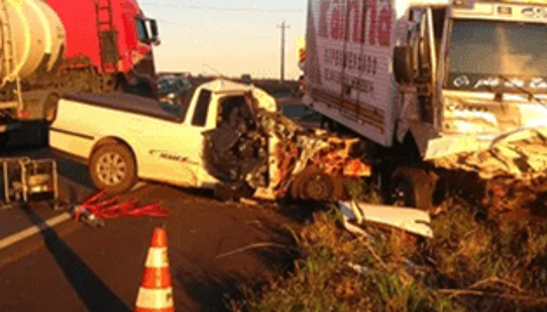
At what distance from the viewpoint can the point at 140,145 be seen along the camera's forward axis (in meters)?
14.1

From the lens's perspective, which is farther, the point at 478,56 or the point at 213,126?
the point at 213,126

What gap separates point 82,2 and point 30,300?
21.4 m

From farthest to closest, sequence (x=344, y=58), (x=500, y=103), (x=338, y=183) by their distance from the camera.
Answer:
(x=344, y=58), (x=338, y=183), (x=500, y=103)

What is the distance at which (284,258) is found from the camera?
996 centimetres

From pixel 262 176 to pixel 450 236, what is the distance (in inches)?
158

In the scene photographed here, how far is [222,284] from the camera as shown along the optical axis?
8.79 m

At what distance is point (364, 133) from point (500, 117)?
3959 millimetres

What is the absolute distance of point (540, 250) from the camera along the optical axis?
28.2ft

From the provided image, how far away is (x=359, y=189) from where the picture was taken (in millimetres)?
12863

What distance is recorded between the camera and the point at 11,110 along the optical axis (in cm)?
2234

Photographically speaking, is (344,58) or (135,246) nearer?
(135,246)

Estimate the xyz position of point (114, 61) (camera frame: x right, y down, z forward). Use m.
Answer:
(-4.23, -2.52, 29.08)

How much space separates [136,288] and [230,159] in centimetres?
488

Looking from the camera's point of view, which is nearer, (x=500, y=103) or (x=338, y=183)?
(x=500, y=103)

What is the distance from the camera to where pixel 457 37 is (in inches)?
422

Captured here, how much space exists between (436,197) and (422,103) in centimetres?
105

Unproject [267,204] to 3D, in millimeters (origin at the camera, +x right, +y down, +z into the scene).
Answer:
(-71, 617, 13615)

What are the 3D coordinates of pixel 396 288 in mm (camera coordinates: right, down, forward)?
(820, 885, 7094)

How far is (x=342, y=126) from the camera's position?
16.8 m

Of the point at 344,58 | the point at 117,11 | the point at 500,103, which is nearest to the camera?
the point at 500,103

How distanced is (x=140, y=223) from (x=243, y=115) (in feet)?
7.55

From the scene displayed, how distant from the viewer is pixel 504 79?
35.0 feet
